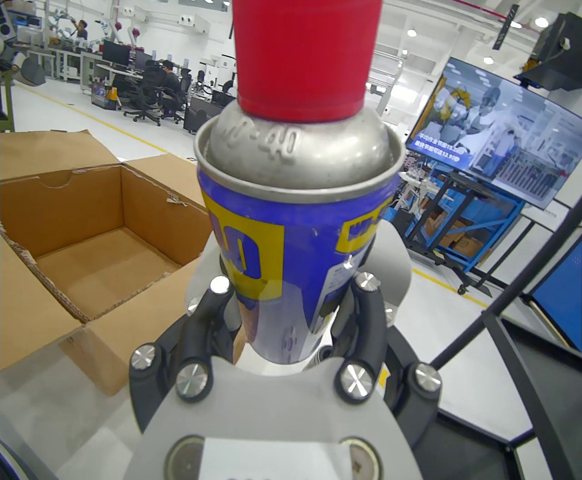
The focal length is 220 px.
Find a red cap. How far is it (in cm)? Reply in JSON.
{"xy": [304, 58], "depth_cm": 4.4}
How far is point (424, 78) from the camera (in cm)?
428.2
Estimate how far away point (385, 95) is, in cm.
294.2
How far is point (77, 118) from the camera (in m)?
2.840
